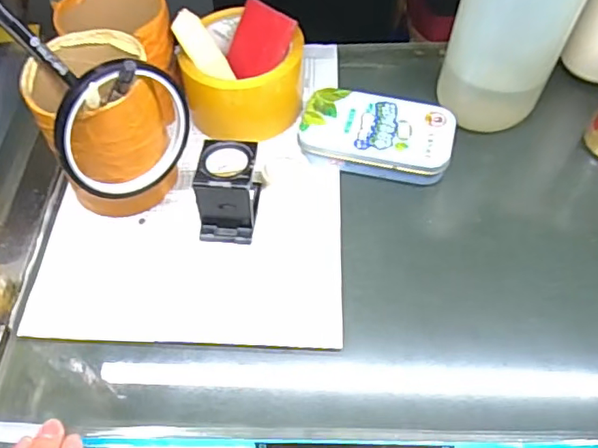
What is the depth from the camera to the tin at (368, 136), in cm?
39.9
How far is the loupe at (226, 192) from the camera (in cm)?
36.8
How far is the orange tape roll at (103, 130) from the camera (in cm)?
37.5
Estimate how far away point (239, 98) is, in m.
0.387
